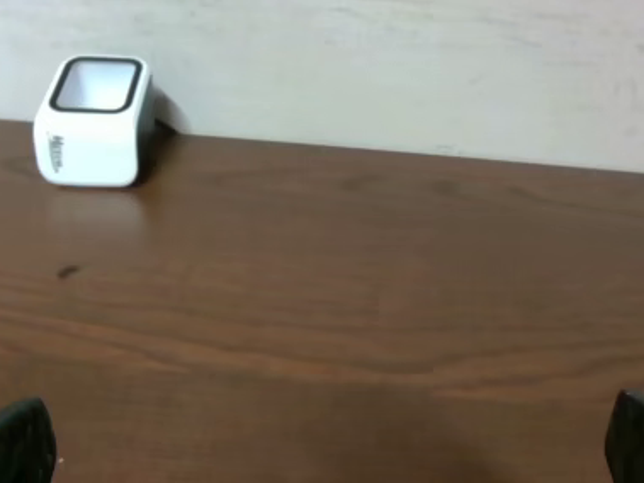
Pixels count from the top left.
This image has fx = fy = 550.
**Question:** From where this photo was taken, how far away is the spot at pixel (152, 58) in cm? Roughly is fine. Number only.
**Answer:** 57

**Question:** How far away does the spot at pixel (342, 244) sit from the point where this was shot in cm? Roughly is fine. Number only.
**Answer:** 44

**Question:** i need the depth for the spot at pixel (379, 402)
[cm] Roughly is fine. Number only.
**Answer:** 31

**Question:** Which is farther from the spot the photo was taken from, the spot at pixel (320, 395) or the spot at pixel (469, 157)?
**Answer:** spot at pixel (469, 157)

